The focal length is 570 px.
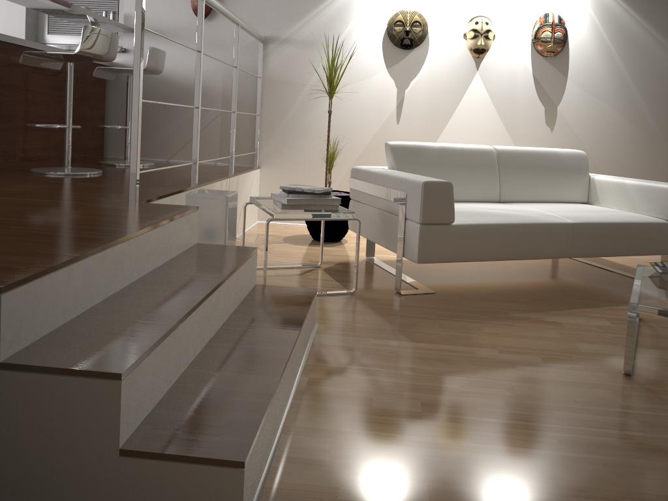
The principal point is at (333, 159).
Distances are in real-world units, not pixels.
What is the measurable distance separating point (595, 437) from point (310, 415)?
77cm

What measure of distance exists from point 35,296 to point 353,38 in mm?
3593

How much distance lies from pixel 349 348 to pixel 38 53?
2.41 m

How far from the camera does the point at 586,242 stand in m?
2.98

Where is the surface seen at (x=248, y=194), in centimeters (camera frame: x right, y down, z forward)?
(-64, 27, 428)

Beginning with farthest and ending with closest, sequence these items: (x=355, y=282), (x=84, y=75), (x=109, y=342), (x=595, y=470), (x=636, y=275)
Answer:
(x=84, y=75) → (x=355, y=282) → (x=636, y=275) → (x=595, y=470) → (x=109, y=342)

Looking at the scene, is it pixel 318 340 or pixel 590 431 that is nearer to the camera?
pixel 590 431

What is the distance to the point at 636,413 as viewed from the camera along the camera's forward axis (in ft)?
5.56

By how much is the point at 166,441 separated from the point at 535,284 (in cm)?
246

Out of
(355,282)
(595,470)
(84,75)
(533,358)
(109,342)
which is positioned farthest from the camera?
(84,75)

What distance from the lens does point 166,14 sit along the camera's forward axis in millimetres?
4628

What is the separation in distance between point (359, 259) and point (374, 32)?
1901mm

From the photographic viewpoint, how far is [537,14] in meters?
4.38

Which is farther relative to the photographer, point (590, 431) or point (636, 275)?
point (636, 275)

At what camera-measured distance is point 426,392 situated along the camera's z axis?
1.76 m

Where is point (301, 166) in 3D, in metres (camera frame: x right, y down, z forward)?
(-0.26, 0.06, 4.59)

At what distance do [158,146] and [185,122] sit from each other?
0.31m

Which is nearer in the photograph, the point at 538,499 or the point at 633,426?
the point at 538,499

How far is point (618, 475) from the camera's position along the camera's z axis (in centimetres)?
138

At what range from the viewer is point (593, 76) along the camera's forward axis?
436 centimetres

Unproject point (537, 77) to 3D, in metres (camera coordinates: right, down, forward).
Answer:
(1.57, -0.63, 4.40)

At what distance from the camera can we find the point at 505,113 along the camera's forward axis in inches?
175

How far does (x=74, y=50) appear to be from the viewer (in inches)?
185
